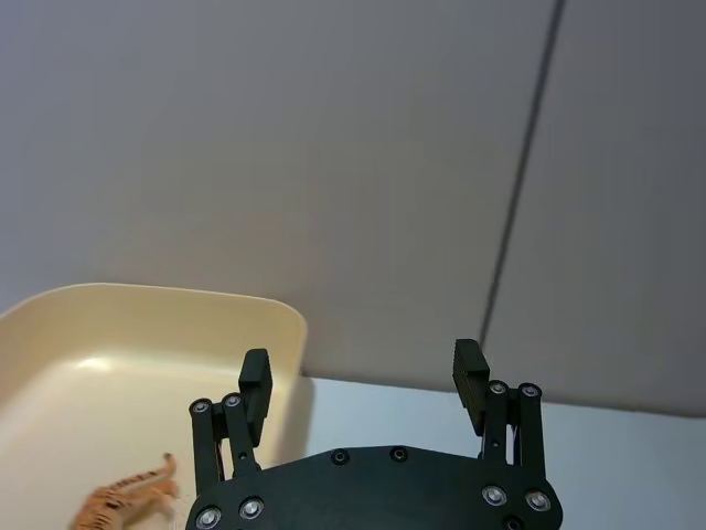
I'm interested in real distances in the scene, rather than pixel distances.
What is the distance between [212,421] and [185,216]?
0.255m

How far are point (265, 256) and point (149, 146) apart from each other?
125mm

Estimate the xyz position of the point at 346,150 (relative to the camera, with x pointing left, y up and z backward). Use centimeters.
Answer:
(0.3, 8.5, -32.1)

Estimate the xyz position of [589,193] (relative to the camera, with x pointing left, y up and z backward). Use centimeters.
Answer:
(-17.4, 5.2, -31.6)

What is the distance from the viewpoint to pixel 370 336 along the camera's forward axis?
40.4 centimetres

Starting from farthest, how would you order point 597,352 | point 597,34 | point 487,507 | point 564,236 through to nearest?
point 597,352, point 564,236, point 597,34, point 487,507

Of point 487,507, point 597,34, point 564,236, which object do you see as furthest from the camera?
point 564,236

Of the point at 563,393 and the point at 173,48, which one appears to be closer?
the point at 173,48

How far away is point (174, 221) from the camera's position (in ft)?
1.202

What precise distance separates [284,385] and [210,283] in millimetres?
115

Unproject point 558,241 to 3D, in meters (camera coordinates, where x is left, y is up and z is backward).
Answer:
(-0.161, 0.019, -0.335)

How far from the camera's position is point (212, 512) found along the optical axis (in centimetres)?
10.5

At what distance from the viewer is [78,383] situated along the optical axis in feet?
1.266

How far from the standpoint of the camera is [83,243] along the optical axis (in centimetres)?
38.6

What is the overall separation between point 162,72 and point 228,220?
11.8 centimetres

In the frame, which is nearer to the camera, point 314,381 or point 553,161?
point 553,161

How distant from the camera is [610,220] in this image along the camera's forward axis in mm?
323

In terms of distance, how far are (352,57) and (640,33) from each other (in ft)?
0.616

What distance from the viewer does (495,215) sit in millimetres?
333

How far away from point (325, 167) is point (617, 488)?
0.339 m

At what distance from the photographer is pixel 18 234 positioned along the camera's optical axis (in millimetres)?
387

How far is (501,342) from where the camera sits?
1.277 ft

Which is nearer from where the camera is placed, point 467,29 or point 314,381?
point 467,29
